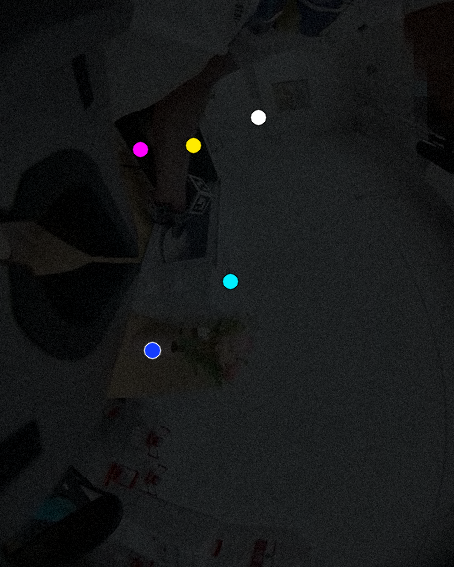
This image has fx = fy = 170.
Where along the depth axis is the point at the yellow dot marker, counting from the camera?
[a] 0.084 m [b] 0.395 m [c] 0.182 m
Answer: [b] 0.395 m
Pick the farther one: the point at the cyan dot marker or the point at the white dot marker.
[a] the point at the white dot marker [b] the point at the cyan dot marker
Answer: [a] the point at the white dot marker
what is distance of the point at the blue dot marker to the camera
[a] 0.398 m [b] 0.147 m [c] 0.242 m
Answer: [a] 0.398 m
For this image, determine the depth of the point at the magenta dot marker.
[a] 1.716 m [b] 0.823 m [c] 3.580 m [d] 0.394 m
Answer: [d] 0.394 m
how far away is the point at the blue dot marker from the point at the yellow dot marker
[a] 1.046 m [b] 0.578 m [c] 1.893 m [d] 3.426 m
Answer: [b] 0.578 m
